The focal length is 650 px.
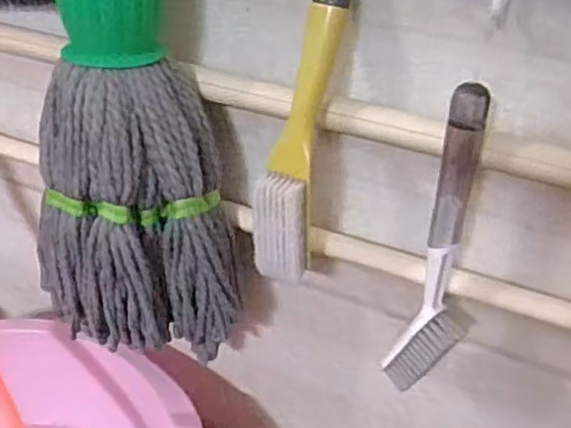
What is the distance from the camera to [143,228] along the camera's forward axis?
505mm

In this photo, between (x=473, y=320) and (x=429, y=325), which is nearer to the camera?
(x=429, y=325)

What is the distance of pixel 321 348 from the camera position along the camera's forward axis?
0.638 metres

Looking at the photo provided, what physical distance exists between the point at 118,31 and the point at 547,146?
0.987 ft

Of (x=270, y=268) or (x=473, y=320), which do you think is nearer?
(x=270, y=268)

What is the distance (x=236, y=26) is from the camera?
1.633 feet

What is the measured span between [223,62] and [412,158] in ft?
0.545

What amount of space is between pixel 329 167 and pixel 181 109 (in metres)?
0.130

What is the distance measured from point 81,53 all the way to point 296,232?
19.5 centimetres

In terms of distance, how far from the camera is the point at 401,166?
493 millimetres

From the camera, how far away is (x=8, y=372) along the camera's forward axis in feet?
2.254

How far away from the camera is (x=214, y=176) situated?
509 millimetres

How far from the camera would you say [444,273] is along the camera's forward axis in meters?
0.471

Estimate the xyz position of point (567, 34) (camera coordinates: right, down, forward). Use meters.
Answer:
(0.177, -0.113, 0.412)

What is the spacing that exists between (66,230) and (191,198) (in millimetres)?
107

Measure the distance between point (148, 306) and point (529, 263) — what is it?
29.3 cm

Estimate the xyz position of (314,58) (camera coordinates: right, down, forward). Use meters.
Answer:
(0.019, -0.105, 0.438)

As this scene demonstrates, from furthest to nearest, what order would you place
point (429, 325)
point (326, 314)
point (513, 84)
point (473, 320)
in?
point (326, 314) > point (473, 320) > point (429, 325) > point (513, 84)

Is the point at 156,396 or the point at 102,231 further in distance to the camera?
the point at 156,396

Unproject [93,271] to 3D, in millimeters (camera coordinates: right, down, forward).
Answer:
(-152, 45, 515)

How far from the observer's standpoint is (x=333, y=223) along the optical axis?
1.805 feet

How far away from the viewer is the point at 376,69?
46.4 centimetres

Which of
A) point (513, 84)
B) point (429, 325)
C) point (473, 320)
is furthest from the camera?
point (473, 320)
